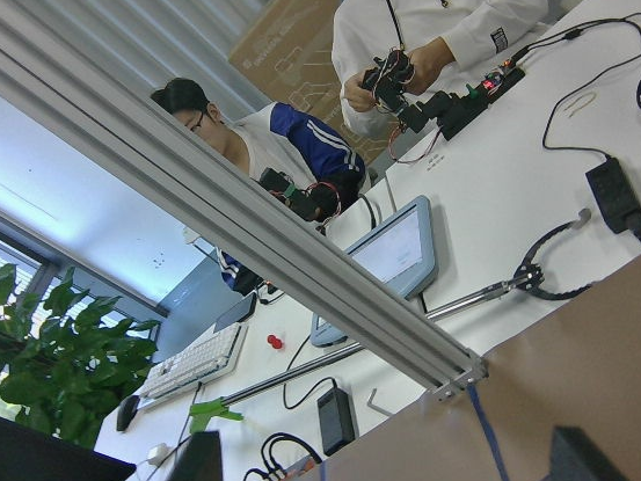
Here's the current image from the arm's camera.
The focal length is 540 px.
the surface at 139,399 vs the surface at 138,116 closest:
The surface at 138,116
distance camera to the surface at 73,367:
2816 millimetres
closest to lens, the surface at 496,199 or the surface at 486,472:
The surface at 486,472
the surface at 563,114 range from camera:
872 millimetres
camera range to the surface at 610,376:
487 millimetres
